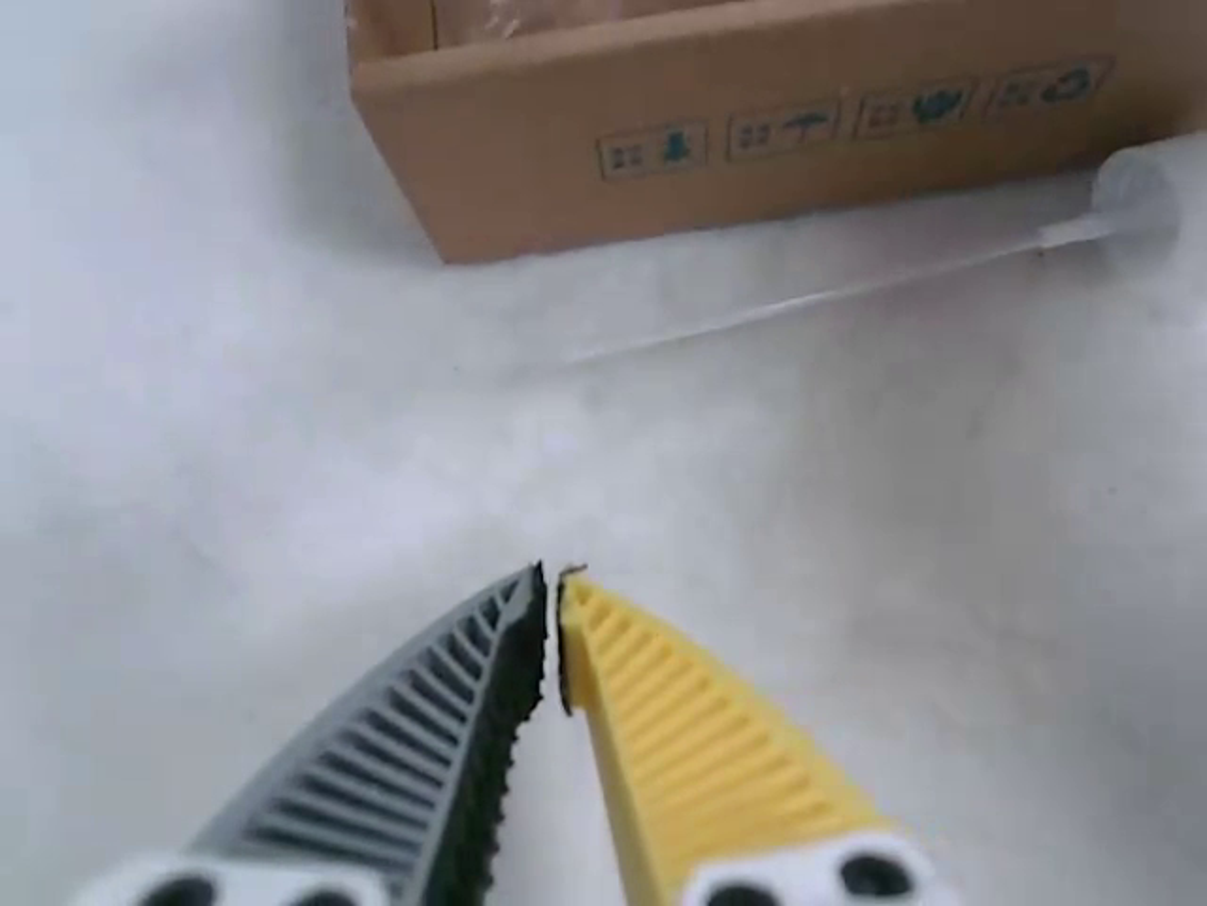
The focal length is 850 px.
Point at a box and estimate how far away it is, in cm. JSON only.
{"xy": [755, 102], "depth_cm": 17.3}
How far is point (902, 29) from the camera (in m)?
0.158
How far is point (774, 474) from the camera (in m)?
0.201
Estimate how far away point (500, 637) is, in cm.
11.6
